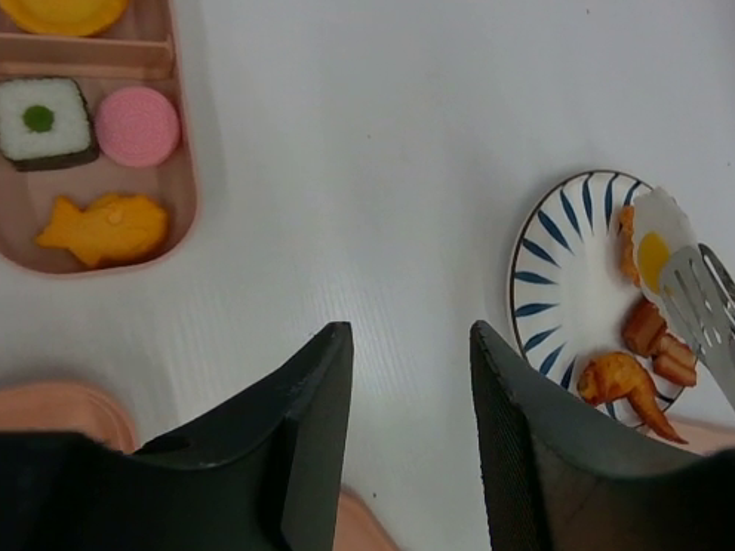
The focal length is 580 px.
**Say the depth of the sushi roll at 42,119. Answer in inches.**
Around 11.1 in.

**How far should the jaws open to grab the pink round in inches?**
Around 1.7 in.

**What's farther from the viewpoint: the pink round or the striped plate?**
The striped plate.

